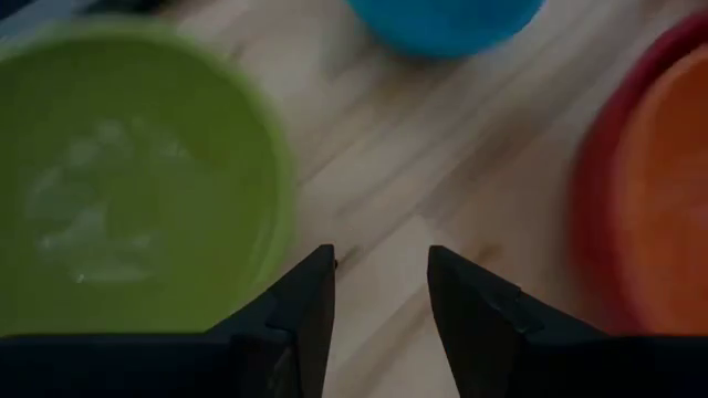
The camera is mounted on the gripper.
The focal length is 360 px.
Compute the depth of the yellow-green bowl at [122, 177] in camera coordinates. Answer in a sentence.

Measured from the camera, the yellow-green bowl at [122, 177] is 9.5 inches away.

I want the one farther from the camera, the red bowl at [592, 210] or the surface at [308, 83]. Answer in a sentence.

Of the red bowl at [592, 210] and the surface at [308, 83], the more remote from the camera is the surface at [308, 83].

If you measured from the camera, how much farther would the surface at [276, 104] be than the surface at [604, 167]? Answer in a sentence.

The surface at [276, 104] sits deeper in the scene than the surface at [604, 167], by 3.7 inches.

